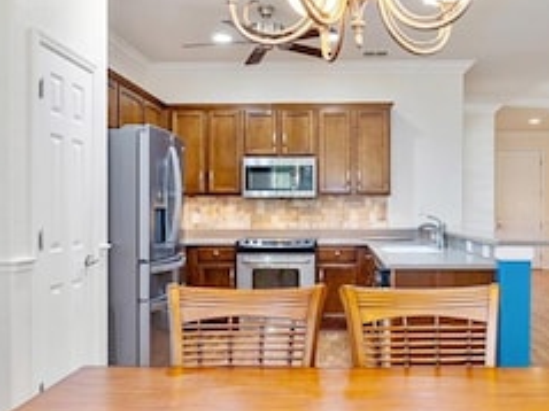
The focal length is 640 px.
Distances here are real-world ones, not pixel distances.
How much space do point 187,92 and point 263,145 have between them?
0.99m

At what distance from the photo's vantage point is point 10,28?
108 inches

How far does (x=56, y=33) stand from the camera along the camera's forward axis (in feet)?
10.4

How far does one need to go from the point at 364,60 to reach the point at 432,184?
4.51ft

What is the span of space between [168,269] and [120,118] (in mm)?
1203

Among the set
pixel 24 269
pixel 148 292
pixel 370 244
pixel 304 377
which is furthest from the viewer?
pixel 370 244

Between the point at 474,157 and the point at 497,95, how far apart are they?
0.86 metres

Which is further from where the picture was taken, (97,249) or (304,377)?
(97,249)

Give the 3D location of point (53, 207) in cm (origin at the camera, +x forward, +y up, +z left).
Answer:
(315, -1, 104)

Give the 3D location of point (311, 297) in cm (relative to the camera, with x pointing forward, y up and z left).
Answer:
(177, -26, -11)

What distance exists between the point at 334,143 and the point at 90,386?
478 cm

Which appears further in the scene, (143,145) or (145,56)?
(145,56)

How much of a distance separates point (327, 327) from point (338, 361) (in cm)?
129

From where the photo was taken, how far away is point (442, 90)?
6116 mm

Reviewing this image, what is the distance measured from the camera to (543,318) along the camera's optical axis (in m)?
6.37

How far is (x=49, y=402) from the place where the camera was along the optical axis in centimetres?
141

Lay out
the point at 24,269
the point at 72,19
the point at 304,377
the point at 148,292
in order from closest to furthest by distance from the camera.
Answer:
the point at 304,377, the point at 24,269, the point at 72,19, the point at 148,292

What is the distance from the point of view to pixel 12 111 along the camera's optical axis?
9.03ft

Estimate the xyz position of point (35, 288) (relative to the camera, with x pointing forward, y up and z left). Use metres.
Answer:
(2.93, -0.37, 1.05)

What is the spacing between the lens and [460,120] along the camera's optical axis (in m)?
6.10

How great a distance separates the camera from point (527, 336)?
3.36 metres

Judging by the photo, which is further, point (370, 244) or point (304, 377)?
point (370, 244)

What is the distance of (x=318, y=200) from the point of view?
20.9 ft
